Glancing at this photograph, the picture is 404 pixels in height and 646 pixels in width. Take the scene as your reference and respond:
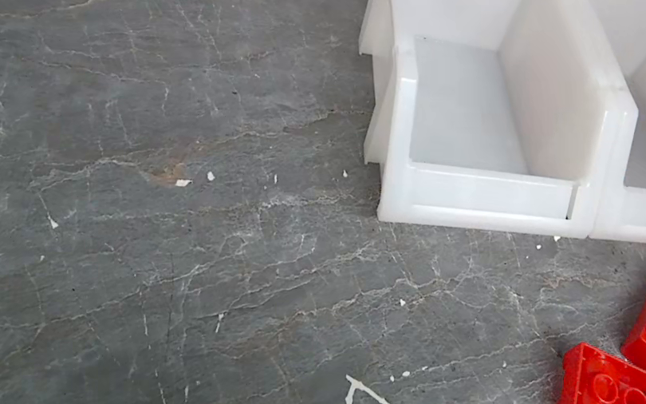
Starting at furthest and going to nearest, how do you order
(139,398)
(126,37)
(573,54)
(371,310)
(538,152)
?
(126,37) > (538,152) > (573,54) > (371,310) > (139,398)

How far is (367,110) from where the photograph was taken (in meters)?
0.34

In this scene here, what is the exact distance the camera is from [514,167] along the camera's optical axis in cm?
32.7

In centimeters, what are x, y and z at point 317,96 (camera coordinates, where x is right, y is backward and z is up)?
(-0.1, -33.8, 6.2)

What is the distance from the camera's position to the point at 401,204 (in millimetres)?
261

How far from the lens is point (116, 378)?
0.23m

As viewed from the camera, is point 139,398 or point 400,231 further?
point 400,231

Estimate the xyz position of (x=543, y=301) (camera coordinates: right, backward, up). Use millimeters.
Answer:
(124, -281, -51)

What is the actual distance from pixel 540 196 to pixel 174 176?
0.628 ft

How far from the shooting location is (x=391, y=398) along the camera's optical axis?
0.24 meters

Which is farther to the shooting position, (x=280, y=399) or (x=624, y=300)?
(x=624, y=300)

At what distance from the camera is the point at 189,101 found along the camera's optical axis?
0.32 metres

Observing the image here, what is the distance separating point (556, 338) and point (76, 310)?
0.23m

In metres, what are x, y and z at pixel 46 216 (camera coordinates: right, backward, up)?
(-0.124, -0.270, -0.007)

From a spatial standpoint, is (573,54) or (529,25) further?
(529,25)

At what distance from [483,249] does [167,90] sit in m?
0.20

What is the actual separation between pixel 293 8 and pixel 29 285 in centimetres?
23.2

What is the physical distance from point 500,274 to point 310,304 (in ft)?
0.35

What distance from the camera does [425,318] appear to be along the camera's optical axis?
26.7 centimetres

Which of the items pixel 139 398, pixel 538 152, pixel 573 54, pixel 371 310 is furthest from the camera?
pixel 538 152

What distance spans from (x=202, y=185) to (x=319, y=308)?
88mm

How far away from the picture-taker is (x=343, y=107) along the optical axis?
0.34 metres

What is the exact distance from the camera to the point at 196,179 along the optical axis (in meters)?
0.29
